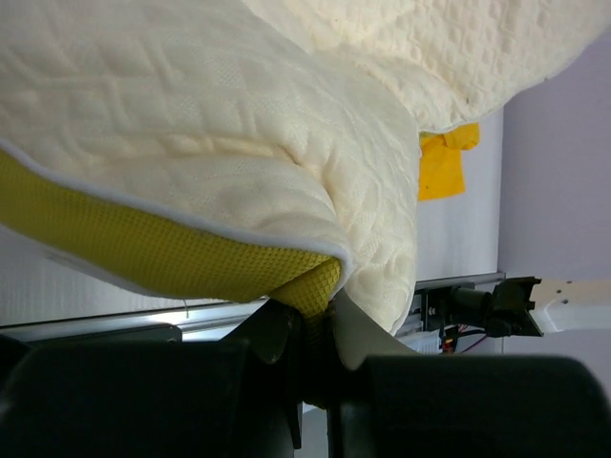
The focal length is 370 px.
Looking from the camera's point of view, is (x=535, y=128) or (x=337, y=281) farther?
(x=535, y=128)

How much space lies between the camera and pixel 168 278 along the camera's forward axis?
97 mm

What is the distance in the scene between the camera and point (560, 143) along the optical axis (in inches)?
31.70

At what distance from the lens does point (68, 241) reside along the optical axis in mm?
97

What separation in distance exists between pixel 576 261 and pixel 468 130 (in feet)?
1.27

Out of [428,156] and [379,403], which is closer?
[379,403]

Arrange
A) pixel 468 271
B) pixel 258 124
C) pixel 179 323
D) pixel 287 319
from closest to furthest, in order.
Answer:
pixel 287 319 → pixel 258 124 → pixel 179 323 → pixel 468 271

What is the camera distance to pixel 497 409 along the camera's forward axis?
0.101ft

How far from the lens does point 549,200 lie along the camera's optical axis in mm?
818

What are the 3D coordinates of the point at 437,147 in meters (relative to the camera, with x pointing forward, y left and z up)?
(0.619, -0.212, 0.137)

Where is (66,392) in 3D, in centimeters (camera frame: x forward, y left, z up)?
(3.2, 2.1, -1.4)

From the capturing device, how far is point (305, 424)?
0.41 m

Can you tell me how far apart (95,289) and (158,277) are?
0.20 m

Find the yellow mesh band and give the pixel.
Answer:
(144, 248)

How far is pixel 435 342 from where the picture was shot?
2.035 ft

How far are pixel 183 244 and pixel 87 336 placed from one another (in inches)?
8.12

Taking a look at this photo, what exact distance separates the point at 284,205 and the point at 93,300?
0.21m

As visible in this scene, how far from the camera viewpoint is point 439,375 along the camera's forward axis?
0.03 metres
